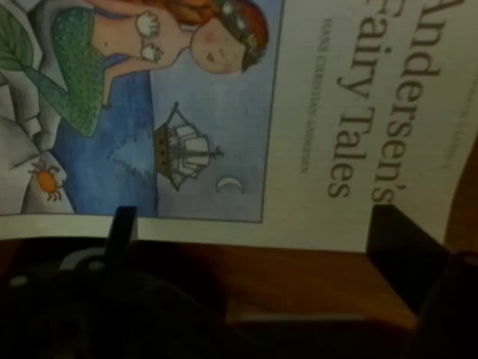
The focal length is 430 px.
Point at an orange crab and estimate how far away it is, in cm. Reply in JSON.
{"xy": [45, 173], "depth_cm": 18.8}
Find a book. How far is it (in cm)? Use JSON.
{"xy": [241, 91], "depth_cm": 15.7}
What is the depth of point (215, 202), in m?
0.182
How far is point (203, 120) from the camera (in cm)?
16.5
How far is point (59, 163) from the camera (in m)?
0.185
